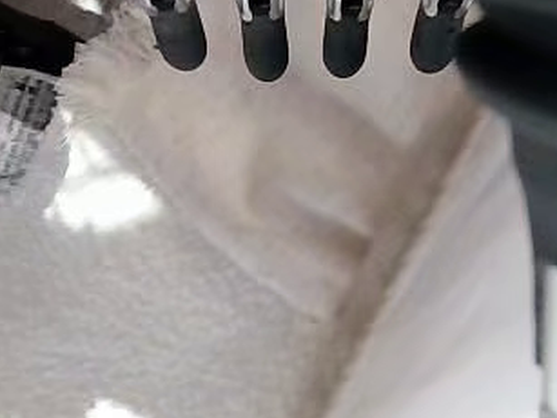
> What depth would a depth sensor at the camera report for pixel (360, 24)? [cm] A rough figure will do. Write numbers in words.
Eighteen centimetres
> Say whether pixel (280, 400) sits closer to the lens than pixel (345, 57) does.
No
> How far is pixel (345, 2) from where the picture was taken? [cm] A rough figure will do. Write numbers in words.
Seventeen centimetres
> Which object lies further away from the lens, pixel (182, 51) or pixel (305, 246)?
Pixel (305, 246)
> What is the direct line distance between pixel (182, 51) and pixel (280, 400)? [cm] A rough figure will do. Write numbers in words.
Eighteen centimetres
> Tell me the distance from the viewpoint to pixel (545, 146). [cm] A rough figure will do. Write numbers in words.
Seven centimetres
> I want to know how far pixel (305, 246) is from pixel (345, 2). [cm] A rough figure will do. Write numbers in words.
Thirteen centimetres
